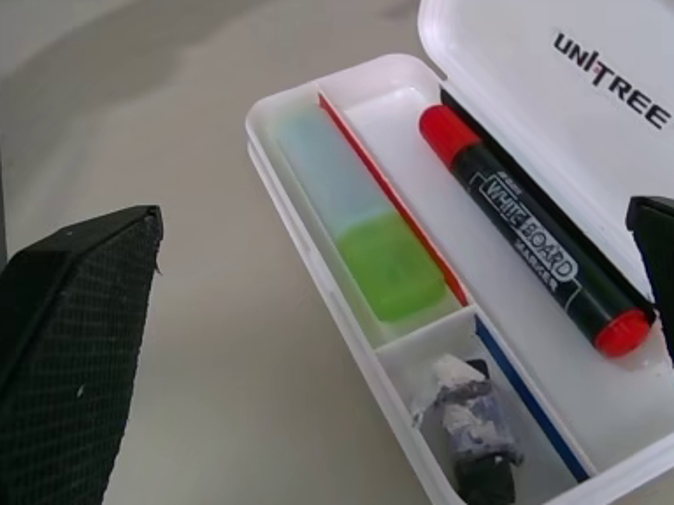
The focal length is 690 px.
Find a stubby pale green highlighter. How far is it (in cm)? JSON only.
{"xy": [394, 270], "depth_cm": 23.2}
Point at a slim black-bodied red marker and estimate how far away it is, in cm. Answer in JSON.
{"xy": [581, 288], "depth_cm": 21.8}
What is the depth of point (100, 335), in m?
0.078
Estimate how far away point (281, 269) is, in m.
0.259
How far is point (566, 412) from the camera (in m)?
0.205
